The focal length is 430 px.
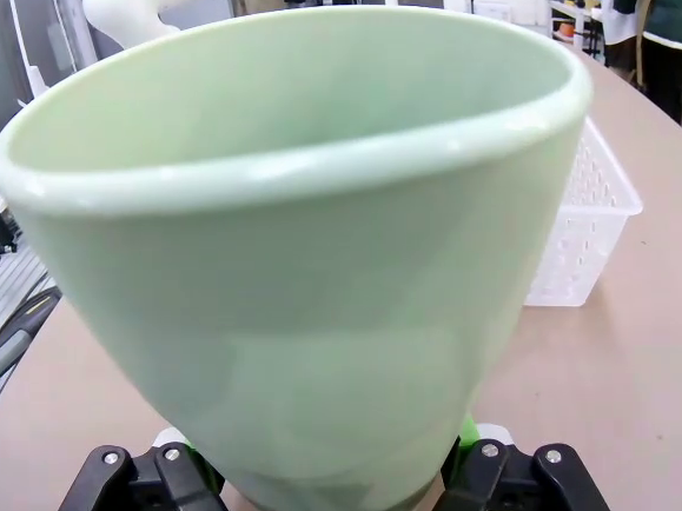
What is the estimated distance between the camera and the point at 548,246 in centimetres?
17.8

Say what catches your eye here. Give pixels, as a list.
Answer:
- mint green cup (308, 263)

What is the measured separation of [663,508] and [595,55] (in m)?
2.83

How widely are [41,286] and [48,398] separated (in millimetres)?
428

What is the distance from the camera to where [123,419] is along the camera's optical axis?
19.1 centimetres

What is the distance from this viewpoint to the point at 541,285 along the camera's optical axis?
0.659 ft

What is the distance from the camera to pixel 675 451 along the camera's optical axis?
0.14 metres

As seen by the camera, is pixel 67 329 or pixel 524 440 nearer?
pixel 524 440

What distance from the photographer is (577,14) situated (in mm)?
2097

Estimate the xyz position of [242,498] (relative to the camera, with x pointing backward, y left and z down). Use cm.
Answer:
(-15.5, 4.1, 10.1)

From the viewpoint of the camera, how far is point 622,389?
0.17 metres

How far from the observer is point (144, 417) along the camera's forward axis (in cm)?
19.1

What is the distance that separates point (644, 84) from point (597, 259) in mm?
1802

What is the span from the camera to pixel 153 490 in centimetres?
8.5

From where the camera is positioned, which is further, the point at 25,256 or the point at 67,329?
the point at 25,256

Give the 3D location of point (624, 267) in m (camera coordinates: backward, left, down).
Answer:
(-0.229, -0.179, 0.007)

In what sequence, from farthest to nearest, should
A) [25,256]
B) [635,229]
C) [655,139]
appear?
[25,256]
[655,139]
[635,229]

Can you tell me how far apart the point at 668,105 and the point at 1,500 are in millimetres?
2064
